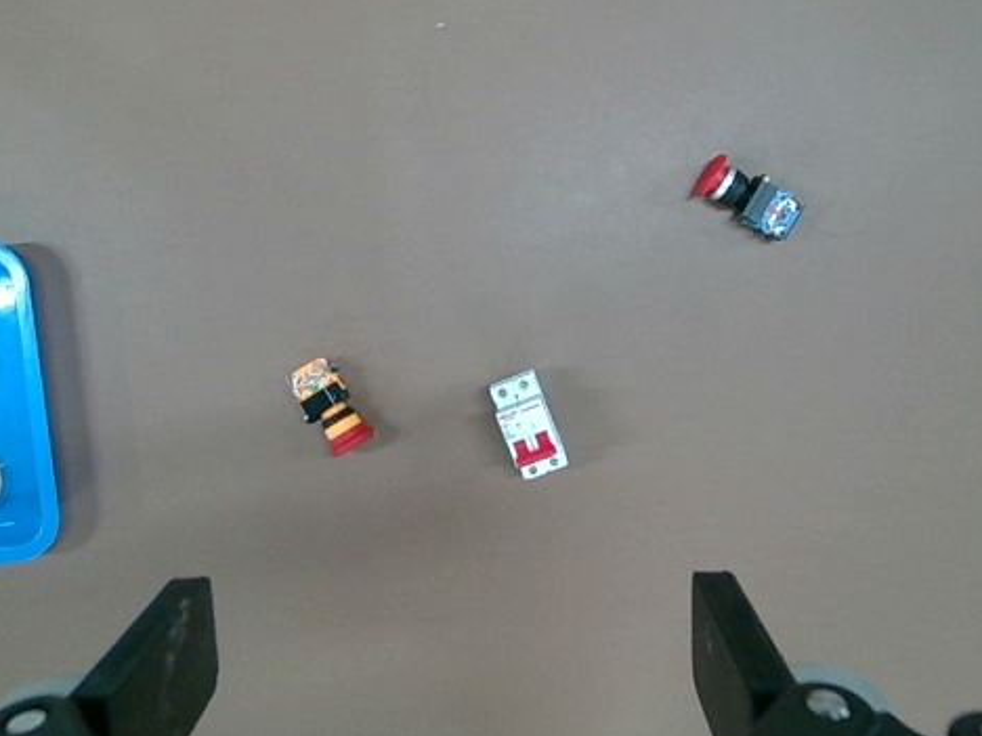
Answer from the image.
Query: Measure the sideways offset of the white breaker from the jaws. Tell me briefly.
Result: Looks like 31 mm right.
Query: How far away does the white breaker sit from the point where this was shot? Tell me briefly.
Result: The camera is 602 mm from the white breaker.
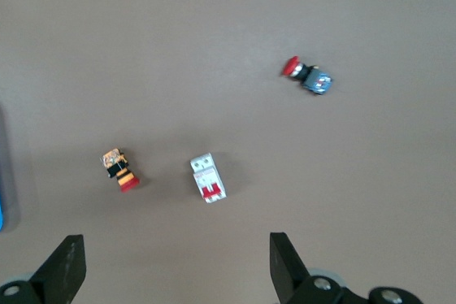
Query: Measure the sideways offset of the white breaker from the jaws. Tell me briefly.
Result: Looks like 30 mm right.
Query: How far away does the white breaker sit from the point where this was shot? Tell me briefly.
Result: The camera is 518 mm from the white breaker.
